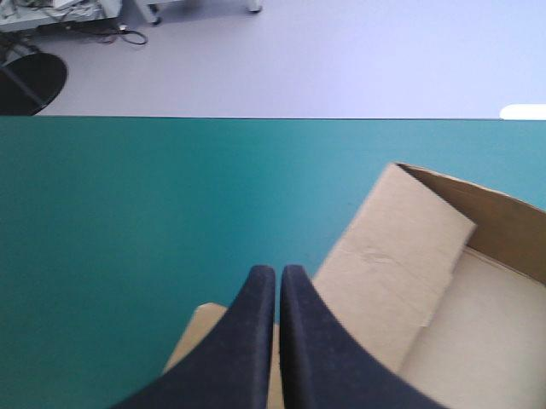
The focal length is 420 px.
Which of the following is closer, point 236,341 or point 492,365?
point 236,341

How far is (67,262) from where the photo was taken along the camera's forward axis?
0.582 meters

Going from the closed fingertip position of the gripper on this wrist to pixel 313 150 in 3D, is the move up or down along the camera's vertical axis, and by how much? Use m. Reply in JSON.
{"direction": "up", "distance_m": 0.081}

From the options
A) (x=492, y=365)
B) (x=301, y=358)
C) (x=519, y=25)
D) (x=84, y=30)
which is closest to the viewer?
(x=301, y=358)

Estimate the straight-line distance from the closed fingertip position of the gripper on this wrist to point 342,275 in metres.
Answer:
0.280

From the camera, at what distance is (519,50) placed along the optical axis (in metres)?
0.994

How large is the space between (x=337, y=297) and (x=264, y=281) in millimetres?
293

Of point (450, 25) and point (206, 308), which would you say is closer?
point (206, 308)

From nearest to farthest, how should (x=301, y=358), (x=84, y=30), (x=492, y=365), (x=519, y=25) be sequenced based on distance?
(x=301, y=358) → (x=492, y=365) → (x=519, y=25) → (x=84, y=30)

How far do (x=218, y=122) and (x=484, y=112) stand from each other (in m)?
0.615

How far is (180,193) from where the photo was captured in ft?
1.976

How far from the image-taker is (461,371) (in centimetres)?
41.4

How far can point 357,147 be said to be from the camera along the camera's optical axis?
0.577 m

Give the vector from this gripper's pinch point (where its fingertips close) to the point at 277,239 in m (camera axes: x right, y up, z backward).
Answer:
(0.006, -0.036, -0.408)

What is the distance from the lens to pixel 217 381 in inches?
2.61

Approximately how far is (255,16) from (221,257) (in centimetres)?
99.5

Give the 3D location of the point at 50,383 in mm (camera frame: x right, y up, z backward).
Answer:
(-259, -233, -497)

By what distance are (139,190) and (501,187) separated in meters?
0.481

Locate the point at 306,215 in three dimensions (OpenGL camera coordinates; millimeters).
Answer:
(44, -39, -539)

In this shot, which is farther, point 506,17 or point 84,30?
point 84,30

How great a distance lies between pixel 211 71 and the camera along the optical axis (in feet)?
4.073

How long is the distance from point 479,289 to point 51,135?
0.688m

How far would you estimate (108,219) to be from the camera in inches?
23.87

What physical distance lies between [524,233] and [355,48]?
83.5cm

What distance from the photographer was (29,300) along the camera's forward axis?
1.850 feet

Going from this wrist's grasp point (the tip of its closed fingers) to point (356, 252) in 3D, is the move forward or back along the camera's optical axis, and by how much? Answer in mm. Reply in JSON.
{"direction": "forward", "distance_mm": 278}

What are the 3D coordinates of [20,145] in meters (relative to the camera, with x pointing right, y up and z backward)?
(-0.434, 0.068, -0.733)
